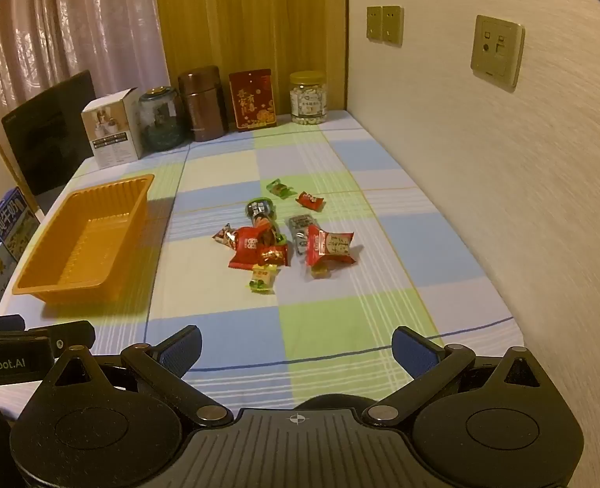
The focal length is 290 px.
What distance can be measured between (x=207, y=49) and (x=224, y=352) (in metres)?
0.747

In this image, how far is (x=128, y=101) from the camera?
588 mm

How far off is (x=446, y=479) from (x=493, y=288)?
39.6cm

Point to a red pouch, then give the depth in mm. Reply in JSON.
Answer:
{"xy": [249, 248], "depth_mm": 383}

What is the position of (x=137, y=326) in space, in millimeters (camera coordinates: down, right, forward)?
(105, -210, 324)

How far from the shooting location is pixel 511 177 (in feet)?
0.945

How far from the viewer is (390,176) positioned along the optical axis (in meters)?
0.549

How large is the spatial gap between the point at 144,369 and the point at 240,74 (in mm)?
726

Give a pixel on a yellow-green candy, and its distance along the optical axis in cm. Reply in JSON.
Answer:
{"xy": [263, 279], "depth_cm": 36.3}

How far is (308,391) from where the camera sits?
10.41 inches

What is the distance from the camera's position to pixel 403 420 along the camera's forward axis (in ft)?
0.164

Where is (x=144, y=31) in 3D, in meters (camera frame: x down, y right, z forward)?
(-1.150, -0.820, 1.086)

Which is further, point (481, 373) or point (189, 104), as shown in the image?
point (189, 104)

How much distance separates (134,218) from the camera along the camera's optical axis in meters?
0.396

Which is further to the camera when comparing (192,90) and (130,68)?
(130,68)

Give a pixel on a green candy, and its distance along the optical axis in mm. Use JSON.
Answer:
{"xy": [279, 188], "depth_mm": 507}

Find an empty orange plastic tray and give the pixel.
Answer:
[32,287]

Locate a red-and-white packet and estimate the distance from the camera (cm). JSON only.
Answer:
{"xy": [331, 246], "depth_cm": 36.1}

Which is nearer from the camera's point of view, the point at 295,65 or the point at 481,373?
the point at 481,373

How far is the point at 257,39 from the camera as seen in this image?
644 millimetres

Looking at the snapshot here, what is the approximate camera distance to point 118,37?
1.064m

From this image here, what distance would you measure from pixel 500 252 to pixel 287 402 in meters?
0.329
